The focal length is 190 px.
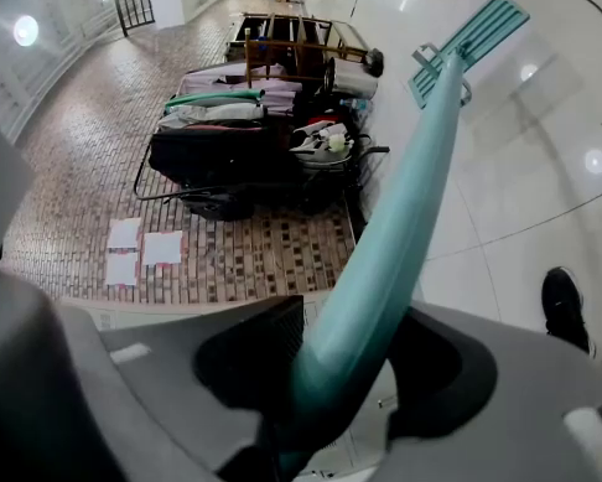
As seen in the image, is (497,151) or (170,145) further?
(170,145)

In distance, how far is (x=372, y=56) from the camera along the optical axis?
2.262 ft

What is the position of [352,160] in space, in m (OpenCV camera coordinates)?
(0.293, -0.472, 0.998)

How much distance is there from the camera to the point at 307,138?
3.090 feet

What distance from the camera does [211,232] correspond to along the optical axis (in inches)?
45.91

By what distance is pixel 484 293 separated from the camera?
1.394 feet

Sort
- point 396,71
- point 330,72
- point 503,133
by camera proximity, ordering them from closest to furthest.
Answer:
point 503,133 < point 396,71 < point 330,72

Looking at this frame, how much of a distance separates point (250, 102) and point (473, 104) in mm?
1059

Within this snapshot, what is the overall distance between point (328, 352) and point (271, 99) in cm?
158.2

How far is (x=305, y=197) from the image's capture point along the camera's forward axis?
954mm

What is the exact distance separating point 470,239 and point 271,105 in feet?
4.994

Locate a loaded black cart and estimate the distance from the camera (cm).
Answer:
(252,141), 84.5 cm

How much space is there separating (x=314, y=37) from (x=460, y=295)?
2.415 meters

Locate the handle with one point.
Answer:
[394,218]

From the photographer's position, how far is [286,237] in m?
1.194

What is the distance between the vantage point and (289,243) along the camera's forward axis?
3.890ft

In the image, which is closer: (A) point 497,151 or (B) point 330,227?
(A) point 497,151

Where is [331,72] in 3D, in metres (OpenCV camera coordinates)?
(0.135, -0.974, 0.814)

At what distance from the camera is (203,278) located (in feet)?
3.610
